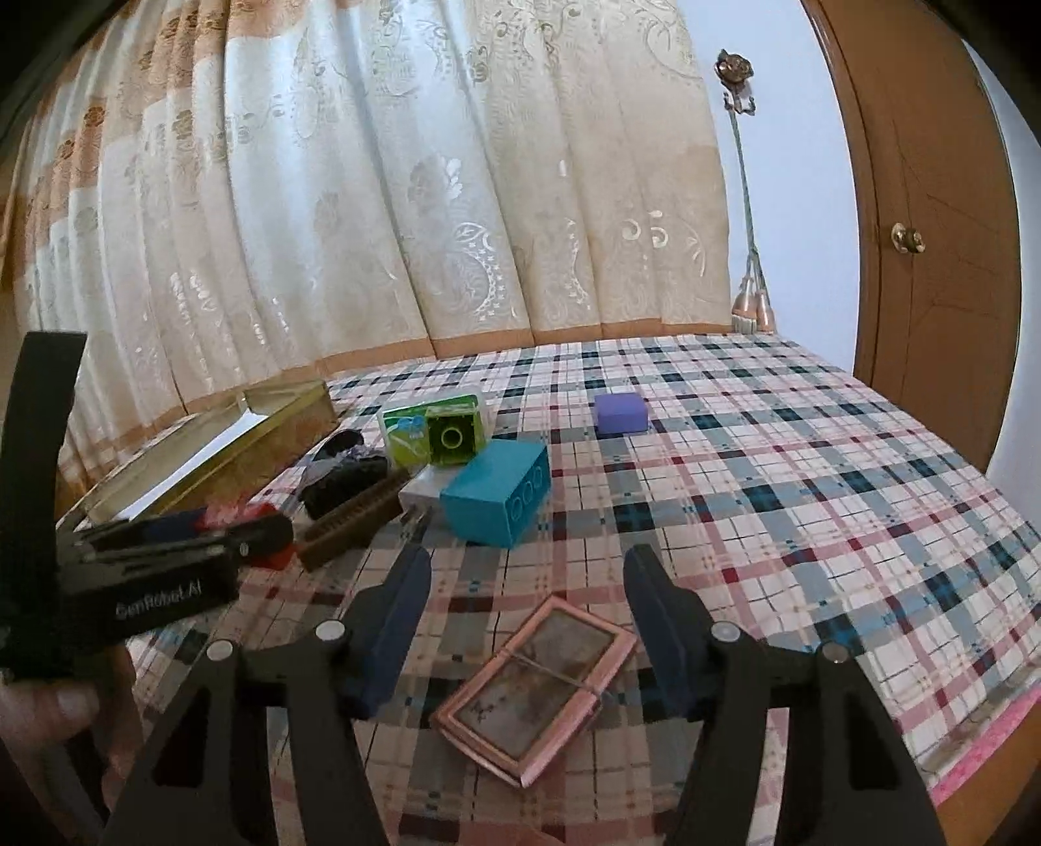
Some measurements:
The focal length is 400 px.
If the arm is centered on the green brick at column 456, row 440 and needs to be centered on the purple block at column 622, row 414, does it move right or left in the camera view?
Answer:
Right
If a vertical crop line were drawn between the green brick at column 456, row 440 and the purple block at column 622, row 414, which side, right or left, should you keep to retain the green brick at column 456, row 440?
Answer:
Left
